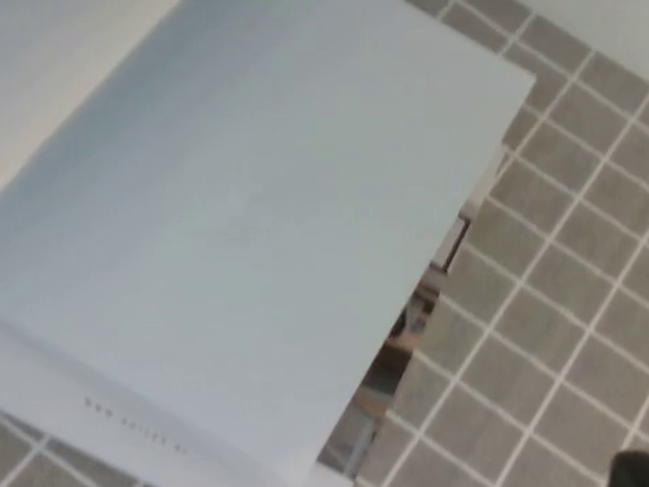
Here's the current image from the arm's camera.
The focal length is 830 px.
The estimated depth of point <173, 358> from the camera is 15 in.
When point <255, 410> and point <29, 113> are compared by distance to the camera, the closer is point <255, 410>.
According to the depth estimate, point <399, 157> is 18 in from the camera.
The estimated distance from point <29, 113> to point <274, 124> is 5 in.
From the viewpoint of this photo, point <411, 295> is 18 in away.
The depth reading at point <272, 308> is 16 in.
